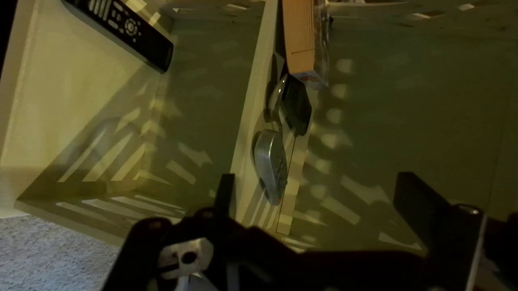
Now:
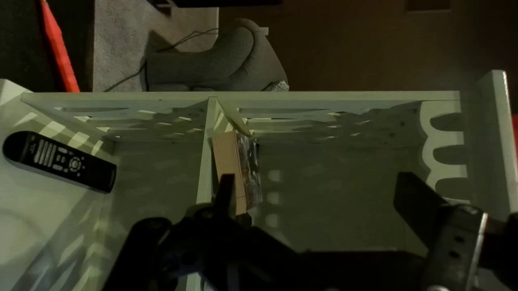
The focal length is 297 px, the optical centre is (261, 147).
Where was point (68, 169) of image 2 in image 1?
[123, 31]
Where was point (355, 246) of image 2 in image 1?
[430, 154]
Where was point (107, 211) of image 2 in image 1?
[163, 91]
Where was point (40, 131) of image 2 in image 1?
out of view
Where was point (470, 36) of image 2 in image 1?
out of view
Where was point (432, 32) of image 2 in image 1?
out of view
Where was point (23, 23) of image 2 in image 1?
out of view
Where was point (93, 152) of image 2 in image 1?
[150, 23]
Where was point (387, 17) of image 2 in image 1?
out of view
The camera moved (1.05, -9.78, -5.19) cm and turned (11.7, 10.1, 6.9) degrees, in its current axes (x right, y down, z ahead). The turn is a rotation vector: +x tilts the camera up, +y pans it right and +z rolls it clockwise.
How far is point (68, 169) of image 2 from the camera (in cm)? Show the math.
Match in image 1: (123, 31)
Lens distortion: small
With the camera's turn undone = (123, 31) rotated by (-11.7, -10.1, -6.9) degrees = (52, 109)
Parallax in y = 109 − 169 = -60 px
Pixels from centre = 109 − 147 = -38 px
Depth = (focal length × move down − pixels from centre × move ahead) / parallax = (297 × (-9.78) − (-38) × (-5.19)) / (-60) = (-2904.66 − 197.22) / (-60) = -3101.88 / (-60) = 51.7 cm
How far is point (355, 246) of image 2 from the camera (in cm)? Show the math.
Match in image 1: (430, 154)
Lens distortion: small
With the camera's turn undone = (430, 154) rotated by (-11.7, -10.1, -6.9) degrees = (372, 196)
Parallax in y = 196 − 246 = -50 px
Pixels from centre = 196 − 147 = 49 px
Depth = (focal length × move down − pixels from centre × move ahead) / parallax = (297 × (-9.78) − 49 × (-5.19)) / (-50) = (-2904.66 − (-254.31)) / (-50) = -2650.35 / (-50) = 53.0 cm
